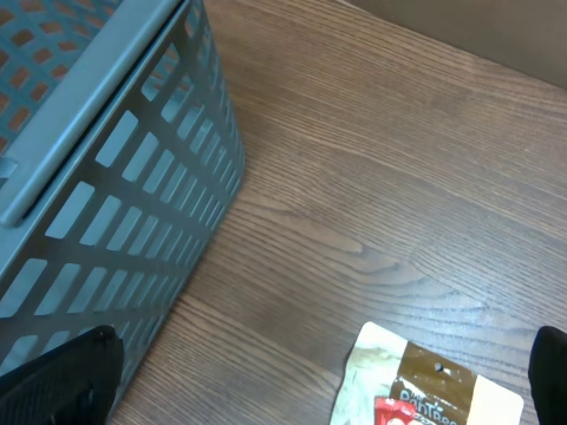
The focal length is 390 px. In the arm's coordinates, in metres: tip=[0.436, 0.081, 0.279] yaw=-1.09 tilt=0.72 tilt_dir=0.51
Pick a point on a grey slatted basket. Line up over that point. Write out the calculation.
Grey slatted basket: pixel (88, 217)
Spot straight below the gripper: (326, 326)
Offset right in the image ≈ -0.109 m
Offset up in the image ≈ 0.051 m
Image right, in the arm's axes = (cos(yaw), sin(yaw)) = (cos(-1.09), sin(-1.09)) = (0.462, -0.887)
Image up, in the arm's axes = (-sin(yaw), cos(yaw)) = (0.887, 0.462)
Move = offset right × image right + offset up × image up = -0.109 × (0.462, -0.887) + 0.051 × (0.887, 0.462) = (-0.005, 0.120) m
Goal = tip + move = (0.436, 0.081) + (-0.005, 0.120) = (0.431, 0.201) m
Distance to move = √((-0.005)² + 0.120²) = 0.120 m
Lined up to begin with (within 0.02 m)? 0.120 ≥ 0.02, so no
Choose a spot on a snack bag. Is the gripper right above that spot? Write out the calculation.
Snack bag: pixel (395, 371)
Spot straight below the gripper: (326, 326)
Offset right in the image ≈ 0.062 m
Offset up in the image ≈ -0.038 m
Image right, in the arm's axes = (cos(yaw), sin(yaw)) = (cos(-1.09), sin(-1.09)) = (0.462, -0.887)
Image up, in the arm's axes = (-sin(yaw), cos(yaw)) = (0.887, 0.462)
Move = offset right × image right + offset up × image up = 0.062 × (0.462, -0.887) + (-0.038) × (0.887, 0.462) = (-0.005, -0.073) m
Goal = tip + move = (0.436, 0.081) + (-0.005, -0.073) = (0.431, 0.008) m
Distance to move = √((-0.005)² + (-0.073)²) = 0.073 m
Lined up (within 0.02 m)? 0.073 ≥ 0.02, so no
